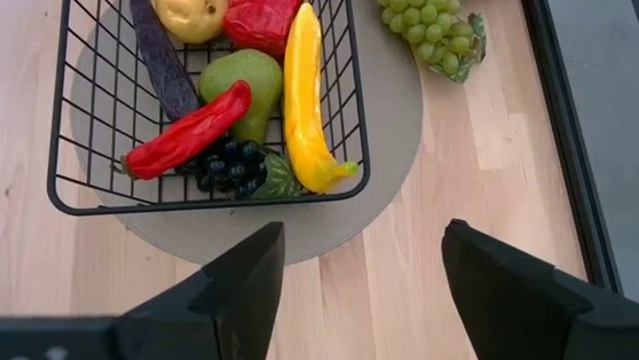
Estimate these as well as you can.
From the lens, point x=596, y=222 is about 16.0 inches away.
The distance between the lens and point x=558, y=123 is 17.4 inches.
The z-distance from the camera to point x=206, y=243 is 14.5 inches.
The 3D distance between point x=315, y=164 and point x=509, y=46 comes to 13.3 inches.
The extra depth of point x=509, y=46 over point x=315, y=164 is 6.5 inches.
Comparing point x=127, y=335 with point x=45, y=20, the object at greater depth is point x=45, y=20.
